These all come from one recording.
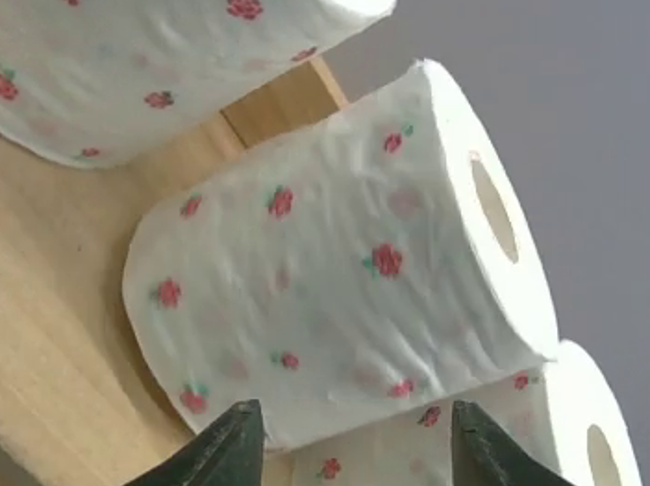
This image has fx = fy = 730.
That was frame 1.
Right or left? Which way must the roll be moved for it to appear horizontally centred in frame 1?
Right.
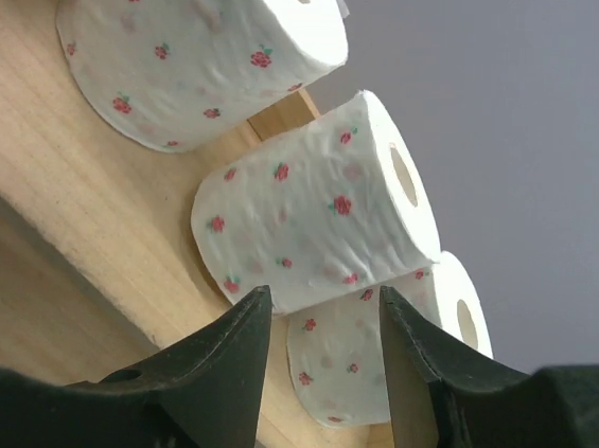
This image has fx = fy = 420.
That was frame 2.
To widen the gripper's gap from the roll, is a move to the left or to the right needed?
Right.
